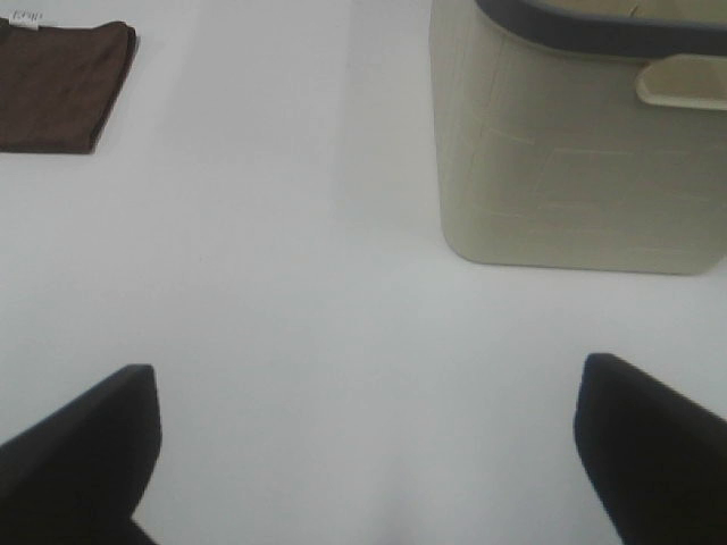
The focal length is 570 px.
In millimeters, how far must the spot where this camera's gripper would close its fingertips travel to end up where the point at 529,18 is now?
207

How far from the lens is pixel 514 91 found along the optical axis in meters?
0.293

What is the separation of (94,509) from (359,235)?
1.176ft

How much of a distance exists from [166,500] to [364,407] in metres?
0.127

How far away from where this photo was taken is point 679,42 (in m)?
0.253

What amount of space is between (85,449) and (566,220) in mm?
343

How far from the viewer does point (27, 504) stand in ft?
0.247

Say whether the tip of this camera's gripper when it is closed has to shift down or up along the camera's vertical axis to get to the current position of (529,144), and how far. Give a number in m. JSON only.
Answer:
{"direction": "up", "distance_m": 0.092}

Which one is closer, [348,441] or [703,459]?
[703,459]

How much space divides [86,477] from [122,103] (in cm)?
49.5

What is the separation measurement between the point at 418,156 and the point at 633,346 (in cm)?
22.8

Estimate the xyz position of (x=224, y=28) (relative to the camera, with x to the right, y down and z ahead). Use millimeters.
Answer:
(-144, -232, 593)

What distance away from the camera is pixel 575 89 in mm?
283

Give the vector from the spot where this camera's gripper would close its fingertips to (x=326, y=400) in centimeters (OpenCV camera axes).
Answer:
(-2.4, 6.4, 24.8)

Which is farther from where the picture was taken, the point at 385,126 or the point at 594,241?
the point at 385,126

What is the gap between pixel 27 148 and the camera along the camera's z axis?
480mm

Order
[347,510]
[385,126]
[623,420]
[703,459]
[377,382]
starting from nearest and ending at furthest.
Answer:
[703,459] < [623,420] < [347,510] < [377,382] < [385,126]

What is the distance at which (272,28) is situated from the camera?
597 mm

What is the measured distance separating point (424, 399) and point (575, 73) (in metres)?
0.215

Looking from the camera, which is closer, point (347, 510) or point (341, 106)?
point (347, 510)

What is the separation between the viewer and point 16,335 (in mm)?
386

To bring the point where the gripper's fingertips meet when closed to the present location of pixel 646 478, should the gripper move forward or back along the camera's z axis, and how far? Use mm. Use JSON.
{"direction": "back", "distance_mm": 24}

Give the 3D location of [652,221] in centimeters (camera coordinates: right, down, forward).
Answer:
(18.8, -2.0, 37.4)

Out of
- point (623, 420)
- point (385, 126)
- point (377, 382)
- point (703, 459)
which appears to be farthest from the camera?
point (385, 126)

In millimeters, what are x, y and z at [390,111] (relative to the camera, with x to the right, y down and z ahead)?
(25, -132, 529)

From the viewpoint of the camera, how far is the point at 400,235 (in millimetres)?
447

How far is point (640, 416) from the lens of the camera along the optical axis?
0.097m
